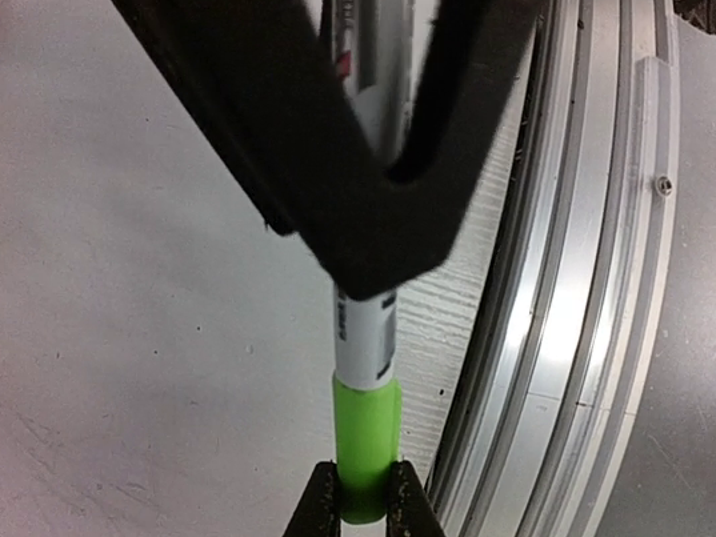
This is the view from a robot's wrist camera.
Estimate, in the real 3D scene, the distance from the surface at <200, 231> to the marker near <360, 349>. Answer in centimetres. 14.3
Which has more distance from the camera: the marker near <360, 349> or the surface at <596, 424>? surface at <596, 424>
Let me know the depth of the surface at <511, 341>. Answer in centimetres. 19.3
